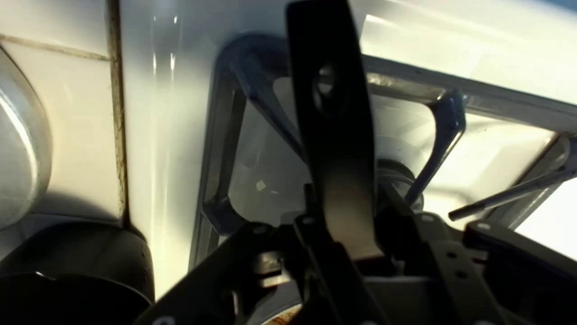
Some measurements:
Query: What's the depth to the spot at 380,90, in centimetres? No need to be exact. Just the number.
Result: 18
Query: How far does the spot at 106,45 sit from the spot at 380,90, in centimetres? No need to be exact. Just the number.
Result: 14
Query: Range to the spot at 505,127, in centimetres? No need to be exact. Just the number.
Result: 24
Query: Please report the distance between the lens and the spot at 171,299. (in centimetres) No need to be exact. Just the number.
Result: 9
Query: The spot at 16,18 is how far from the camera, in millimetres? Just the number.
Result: 139
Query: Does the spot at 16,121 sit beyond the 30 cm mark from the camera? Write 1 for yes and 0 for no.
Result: 0
